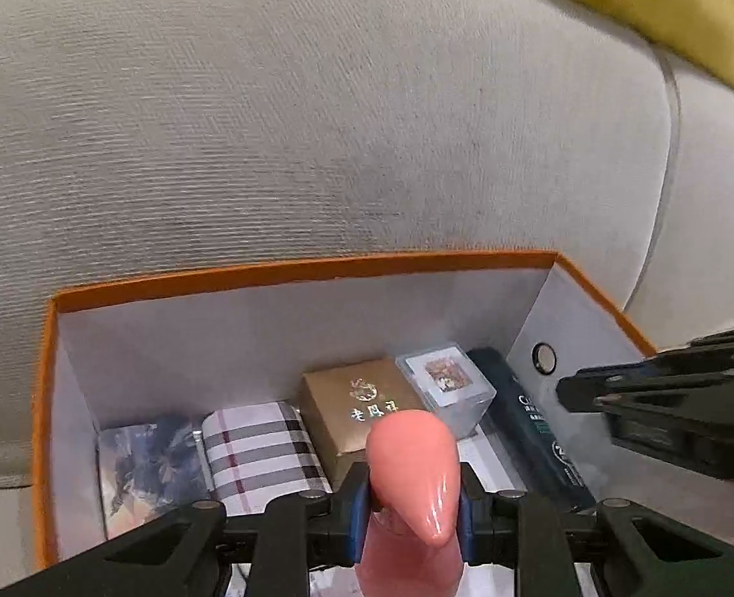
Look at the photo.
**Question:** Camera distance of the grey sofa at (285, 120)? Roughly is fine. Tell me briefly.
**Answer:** Roughly 218 millimeters.

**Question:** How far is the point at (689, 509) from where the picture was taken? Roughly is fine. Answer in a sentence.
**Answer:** The point at (689, 509) sits about 202 millimeters away.

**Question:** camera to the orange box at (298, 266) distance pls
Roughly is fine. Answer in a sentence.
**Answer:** The orange box at (298, 266) sits about 229 millimeters away.

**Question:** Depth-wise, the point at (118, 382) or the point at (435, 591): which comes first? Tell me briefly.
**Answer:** the point at (435, 591)

